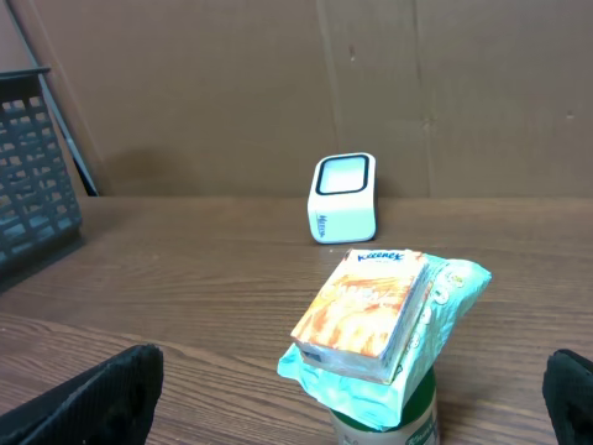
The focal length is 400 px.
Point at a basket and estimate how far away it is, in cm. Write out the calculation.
Pixel: (21, 211)
Edge pixels: (22, 72), (22, 261)
Span in pixels = 261 − 72 = 189 px
True span ≈ 26.9 cm
Distance = focal length × true span / span in pixels = 400 × 26.9 / 189 = 56.9 cm
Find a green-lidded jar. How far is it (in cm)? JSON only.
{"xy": [412, 424], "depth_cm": 21.3}
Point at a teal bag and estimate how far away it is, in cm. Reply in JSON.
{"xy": [371, 402], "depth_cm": 19.4}
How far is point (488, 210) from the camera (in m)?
0.57
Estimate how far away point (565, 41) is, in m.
0.49
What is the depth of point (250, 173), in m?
0.77
